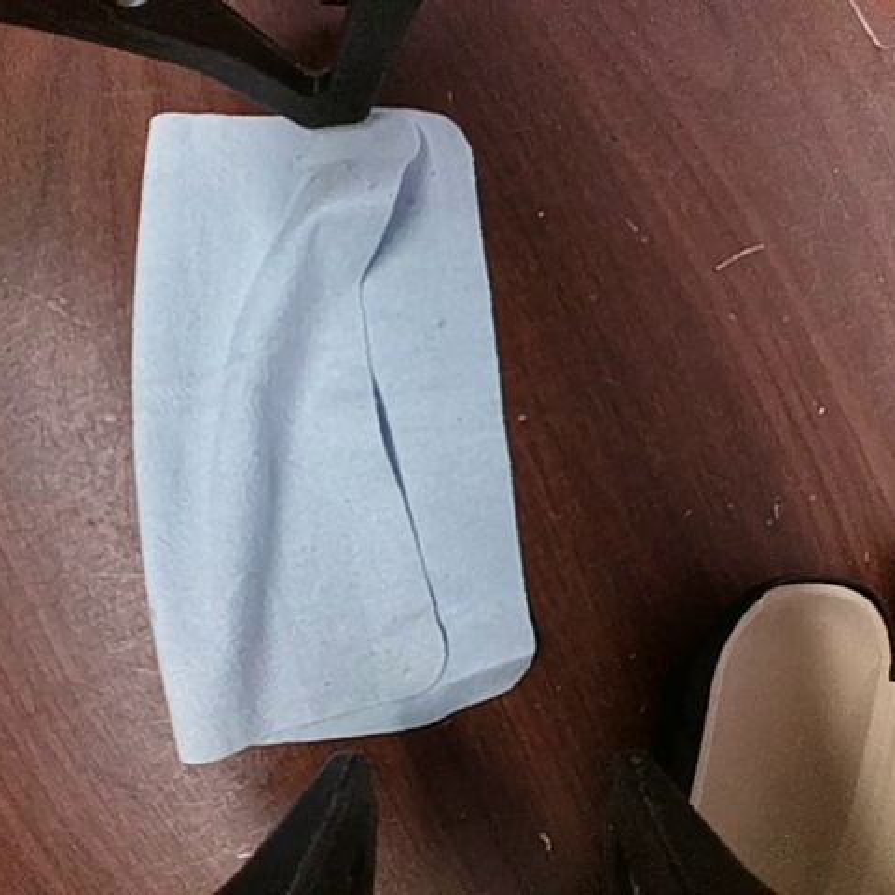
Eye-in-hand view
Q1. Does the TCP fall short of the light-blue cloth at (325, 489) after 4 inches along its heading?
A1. No.

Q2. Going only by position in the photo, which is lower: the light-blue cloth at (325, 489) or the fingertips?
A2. The fingertips.

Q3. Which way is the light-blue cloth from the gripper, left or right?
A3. Left.

